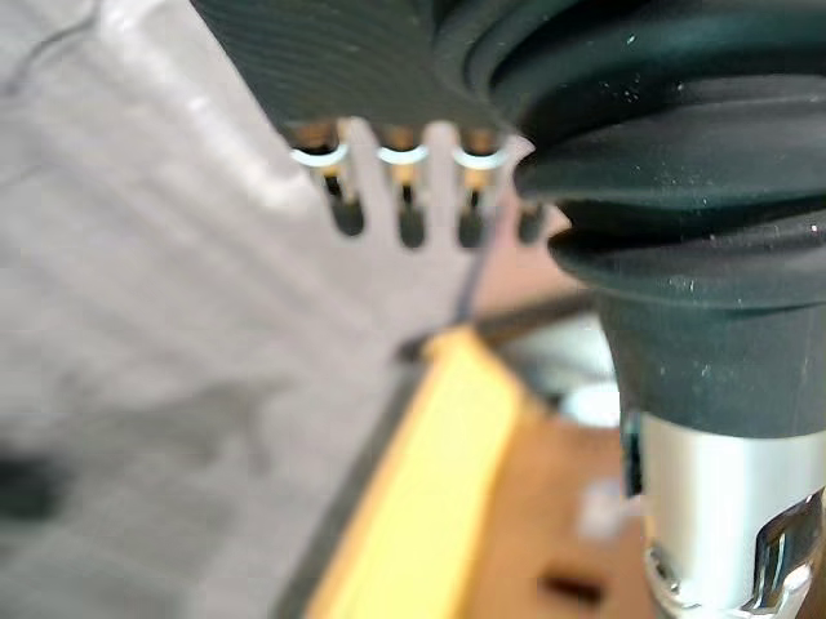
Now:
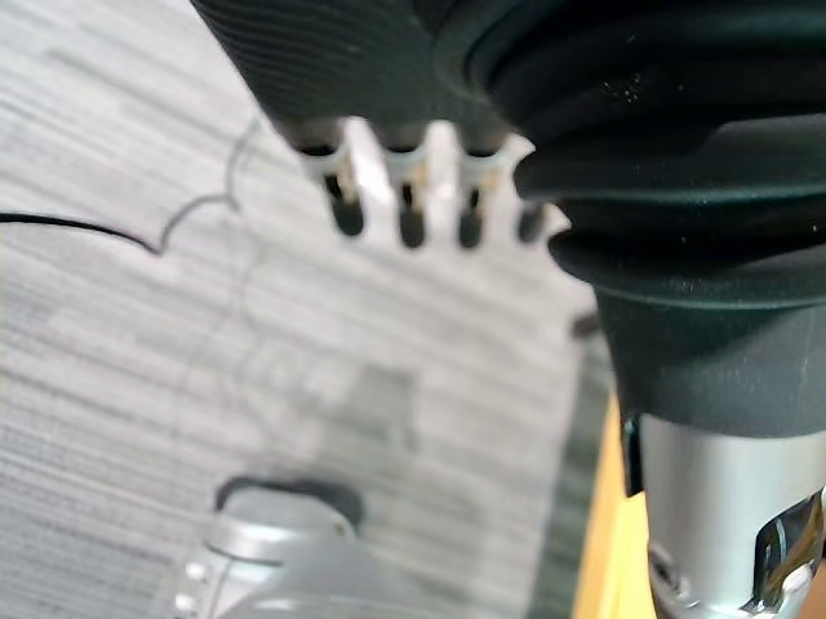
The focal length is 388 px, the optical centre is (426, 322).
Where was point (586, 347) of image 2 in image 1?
[404, 374]
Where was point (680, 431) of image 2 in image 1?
on the gripper
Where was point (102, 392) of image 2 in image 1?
out of view
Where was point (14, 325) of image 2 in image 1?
out of view
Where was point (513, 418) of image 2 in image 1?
[306, 428]
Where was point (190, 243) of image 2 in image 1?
out of view
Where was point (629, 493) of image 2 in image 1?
on the gripper
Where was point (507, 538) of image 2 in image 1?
[258, 561]
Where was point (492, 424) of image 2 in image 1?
[280, 431]
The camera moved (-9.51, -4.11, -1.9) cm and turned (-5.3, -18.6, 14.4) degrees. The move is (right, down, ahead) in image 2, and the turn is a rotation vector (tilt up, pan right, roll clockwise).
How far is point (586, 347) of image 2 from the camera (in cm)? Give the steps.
Same point in image 1: (404, 374)
Lens distortion: small
With the camera's turn undone = (404, 374) rotated by (5.3, 18.6, -14.4) degrees = (541, 327)
Disparity in x = 541 − 586 = -45 px
Pixels from centre = 541 − 426 = 115 px
Depth = (focal length × move right − pixels from centre × move ahead) ÷ disparity = (388 × (-9.51) − 115 × (-1.9)) ÷ (-45) = (-3689.88 − (-218.5)) ÷ (-45) = -3471.38 ÷ (-45) = 77.1 cm
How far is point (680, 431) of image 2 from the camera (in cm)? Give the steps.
Same point in image 1: it moves with the camera, so can't triangulate
Estimated depth ≈ 7.4 cm
